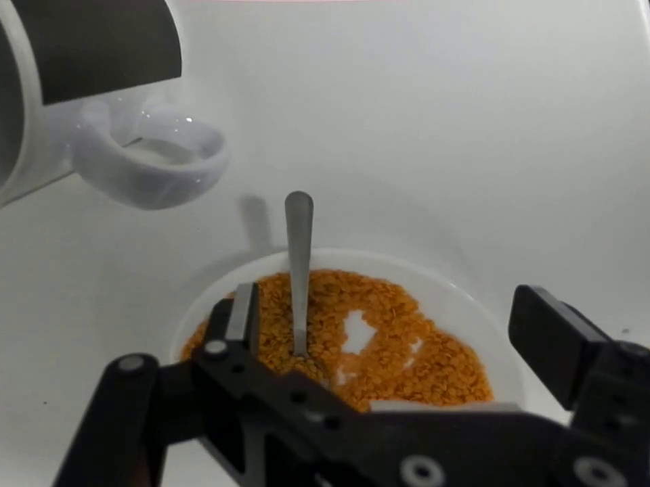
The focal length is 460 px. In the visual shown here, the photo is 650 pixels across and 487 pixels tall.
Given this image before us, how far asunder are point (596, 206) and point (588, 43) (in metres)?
0.066

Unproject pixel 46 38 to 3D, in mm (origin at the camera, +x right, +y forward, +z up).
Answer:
(-76, 121, 56)

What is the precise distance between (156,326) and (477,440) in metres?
0.219

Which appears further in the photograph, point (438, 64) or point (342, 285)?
point (342, 285)

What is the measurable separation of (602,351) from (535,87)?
115 mm

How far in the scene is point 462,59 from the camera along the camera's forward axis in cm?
18.8

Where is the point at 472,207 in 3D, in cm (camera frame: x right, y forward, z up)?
(6.5, 21.2, 1.6)

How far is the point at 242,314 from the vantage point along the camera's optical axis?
13.1 cm

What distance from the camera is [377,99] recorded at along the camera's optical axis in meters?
0.198

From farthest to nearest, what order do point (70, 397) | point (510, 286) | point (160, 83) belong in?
point (70, 397) → point (510, 286) → point (160, 83)

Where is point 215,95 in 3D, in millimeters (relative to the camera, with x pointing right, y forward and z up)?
(-49, 204, 66)

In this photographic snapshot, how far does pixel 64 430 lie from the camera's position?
1.015ft

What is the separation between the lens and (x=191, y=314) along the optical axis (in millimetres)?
241

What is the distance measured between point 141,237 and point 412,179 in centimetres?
14.0

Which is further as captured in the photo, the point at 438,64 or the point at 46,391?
the point at 46,391

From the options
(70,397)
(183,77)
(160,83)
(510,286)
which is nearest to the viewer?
(160,83)

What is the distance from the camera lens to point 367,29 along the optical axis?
0.613 ft

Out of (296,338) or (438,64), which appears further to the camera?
(296,338)

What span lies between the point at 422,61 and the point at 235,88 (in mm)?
80

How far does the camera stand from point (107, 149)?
13.2 centimetres

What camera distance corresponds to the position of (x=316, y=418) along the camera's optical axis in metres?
0.084

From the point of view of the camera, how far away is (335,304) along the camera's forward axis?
23.4cm

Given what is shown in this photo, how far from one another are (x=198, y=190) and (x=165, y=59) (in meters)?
0.067
